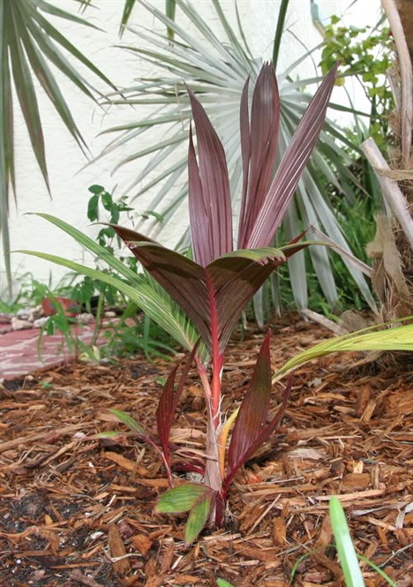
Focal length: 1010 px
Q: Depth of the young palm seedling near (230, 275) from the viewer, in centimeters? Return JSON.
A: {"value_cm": 100.5}
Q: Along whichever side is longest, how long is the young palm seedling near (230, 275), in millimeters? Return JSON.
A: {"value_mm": 511}
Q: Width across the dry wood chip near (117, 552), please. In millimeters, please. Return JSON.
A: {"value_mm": 17}
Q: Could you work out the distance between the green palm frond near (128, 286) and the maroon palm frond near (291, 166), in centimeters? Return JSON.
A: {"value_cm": 22.2}
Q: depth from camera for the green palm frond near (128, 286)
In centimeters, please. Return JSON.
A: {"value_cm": 111.2}
